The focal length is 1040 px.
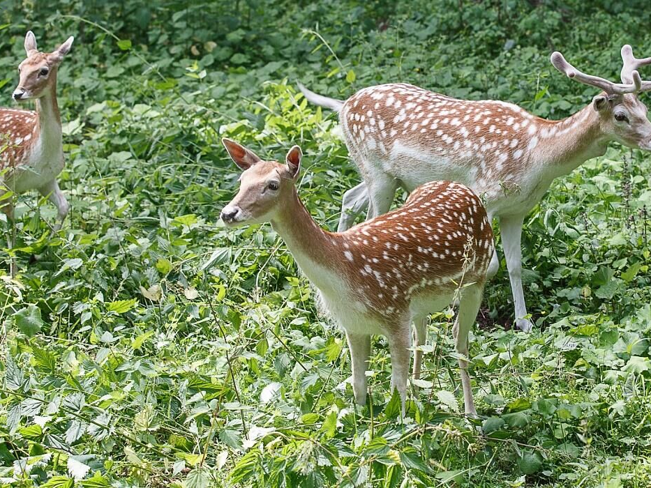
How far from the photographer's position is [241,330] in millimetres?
5704

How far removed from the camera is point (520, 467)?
15.5ft

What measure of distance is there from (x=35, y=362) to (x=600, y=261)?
3.75 m

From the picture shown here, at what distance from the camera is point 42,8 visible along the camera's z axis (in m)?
11.5

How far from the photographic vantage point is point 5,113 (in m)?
7.69

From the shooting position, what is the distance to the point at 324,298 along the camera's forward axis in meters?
4.79

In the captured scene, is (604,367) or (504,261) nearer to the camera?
(604,367)

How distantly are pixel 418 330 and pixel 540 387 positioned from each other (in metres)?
0.69

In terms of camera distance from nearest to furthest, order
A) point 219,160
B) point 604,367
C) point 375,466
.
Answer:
point 375,466
point 604,367
point 219,160

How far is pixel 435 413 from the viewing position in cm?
467

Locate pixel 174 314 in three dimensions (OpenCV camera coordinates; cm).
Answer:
(-90, 42, 622)

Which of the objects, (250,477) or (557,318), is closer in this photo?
(250,477)

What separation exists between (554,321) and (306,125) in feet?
9.83

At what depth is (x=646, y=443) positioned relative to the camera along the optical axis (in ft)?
15.9

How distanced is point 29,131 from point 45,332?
183cm

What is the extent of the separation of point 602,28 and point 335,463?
808cm

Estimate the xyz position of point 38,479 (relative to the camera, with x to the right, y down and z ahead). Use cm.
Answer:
(-123, 100, 443)

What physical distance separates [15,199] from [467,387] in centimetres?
362

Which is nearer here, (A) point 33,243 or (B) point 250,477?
(B) point 250,477

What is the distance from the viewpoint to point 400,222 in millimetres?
5211

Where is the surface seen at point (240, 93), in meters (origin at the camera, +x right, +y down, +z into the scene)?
(-0.82, -1.44, 10.00)

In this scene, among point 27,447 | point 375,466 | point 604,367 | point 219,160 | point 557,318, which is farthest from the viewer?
point 219,160

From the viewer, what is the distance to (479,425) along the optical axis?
4982 mm
